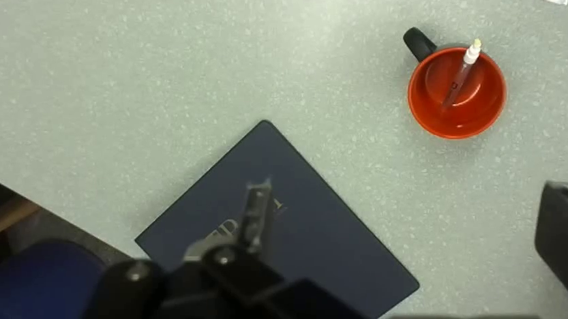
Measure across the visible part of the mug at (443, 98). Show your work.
Physical span ≈ 9.8 cm
Edge pixels: (431, 133), (462, 47)
Span in the image = √((462 - 431)² + (133 - 47)²) = 91 px
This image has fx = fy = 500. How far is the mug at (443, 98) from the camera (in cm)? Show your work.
Depth = focal length × physical span / span in the image = 500 × 9.8 / 91 = 53.8 cm
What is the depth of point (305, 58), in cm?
59.3
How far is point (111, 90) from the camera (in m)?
0.68
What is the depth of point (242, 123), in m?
0.64
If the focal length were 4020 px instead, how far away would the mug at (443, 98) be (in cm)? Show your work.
Depth = focal length × physical span / span in the image = 4020 × 9.8 / 91 = 432.9 cm
